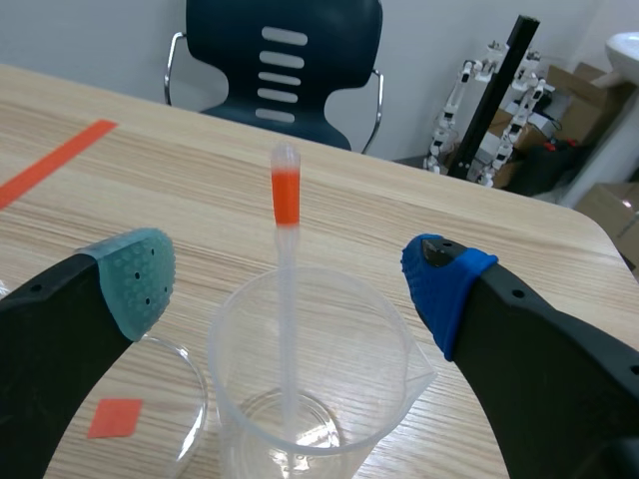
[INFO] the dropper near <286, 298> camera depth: 7 in
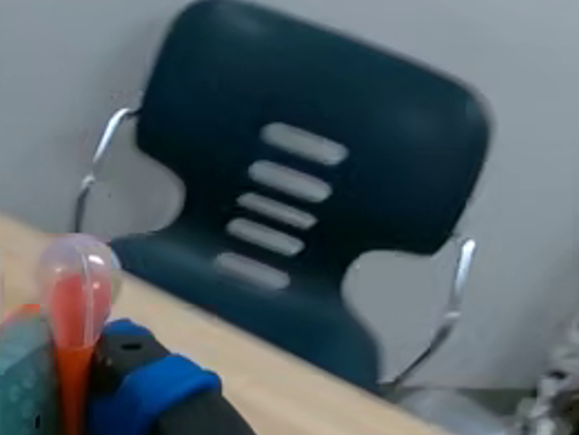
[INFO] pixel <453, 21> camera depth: 56 in
